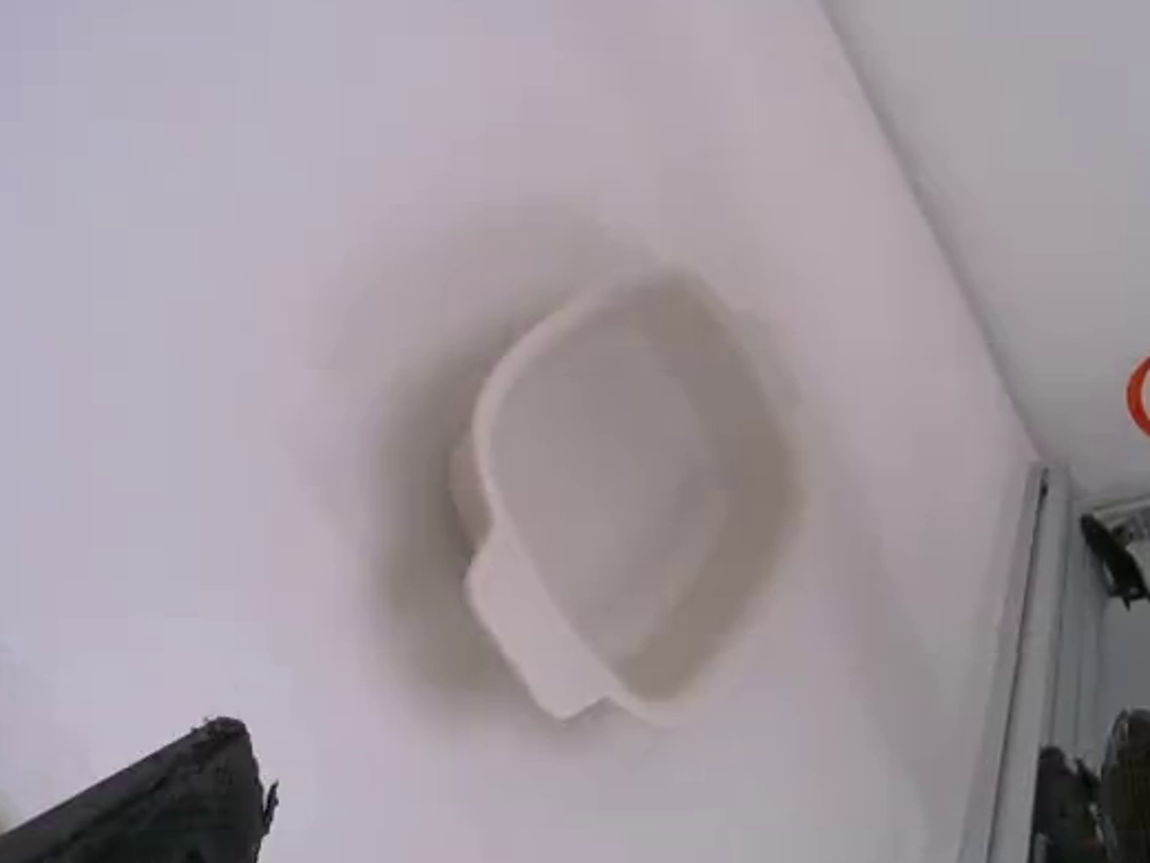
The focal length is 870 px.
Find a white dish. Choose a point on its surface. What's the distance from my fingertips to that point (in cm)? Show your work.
Where the fingertips would meet: pixel (682, 762), depth ≈ 9.5 cm
White dish: pixel (626, 463), depth ≈ 37.7 cm
Ahead = object depth − fingertip depth = 37.7 − 9.5 = 28.2 cm
Right of the fingertips ≈ -2.3 cm
Down from the fingertips ≈ -2.8 cm
Straight-line distance = √(ahead² + right² + down²) = √(28.2² + (-2.3)² + (-2.8)²) = 28.4 cm
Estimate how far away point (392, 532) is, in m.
0.276
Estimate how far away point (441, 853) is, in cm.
25.5
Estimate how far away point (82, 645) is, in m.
0.200
